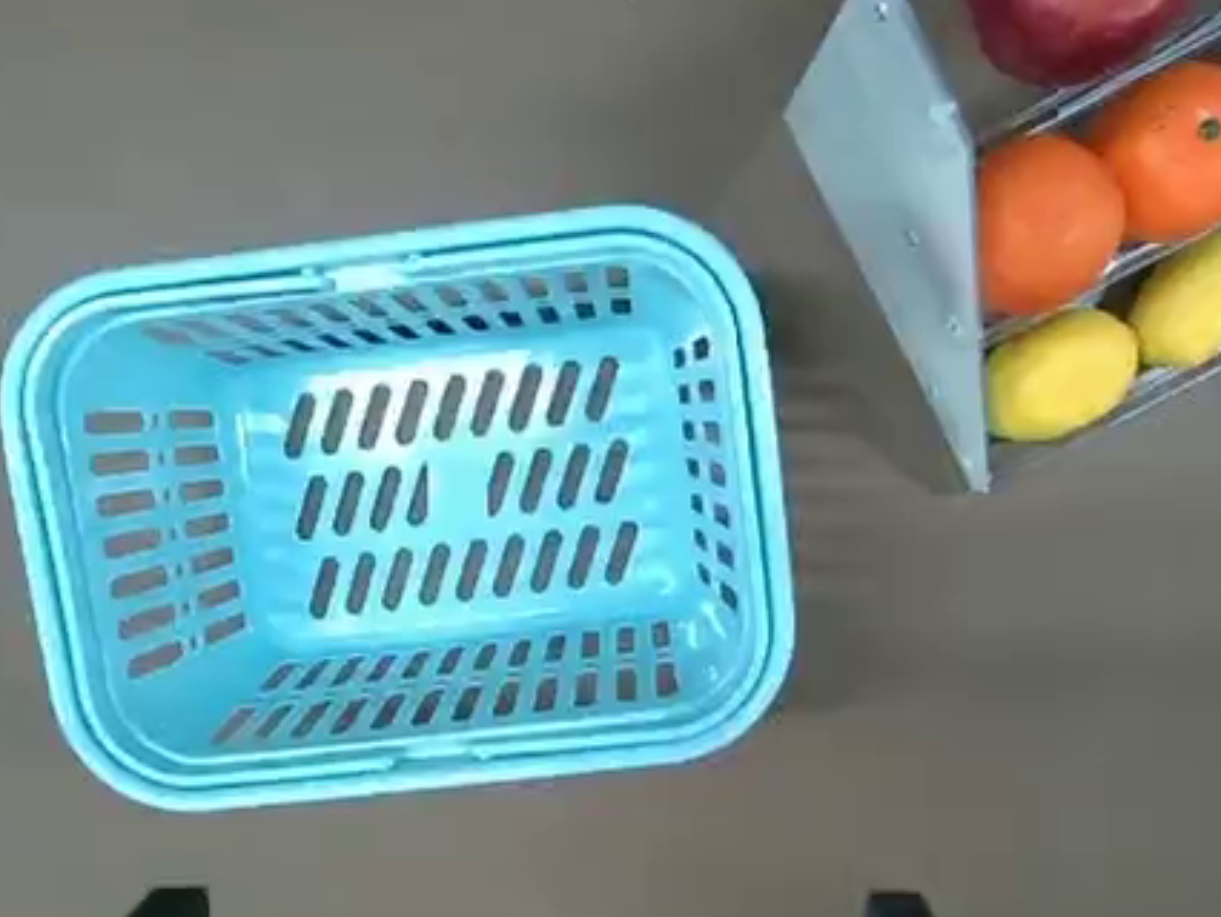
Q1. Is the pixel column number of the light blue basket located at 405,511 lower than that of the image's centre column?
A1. yes

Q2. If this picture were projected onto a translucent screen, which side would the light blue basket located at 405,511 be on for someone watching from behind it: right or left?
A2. right

